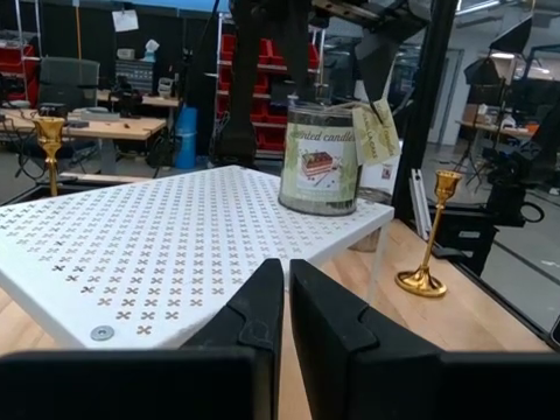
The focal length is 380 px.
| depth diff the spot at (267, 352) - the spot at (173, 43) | -129.6in |
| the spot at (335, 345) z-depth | 2.6in |
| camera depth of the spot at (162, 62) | 132.2in |
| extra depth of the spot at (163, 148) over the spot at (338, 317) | 118.9in |
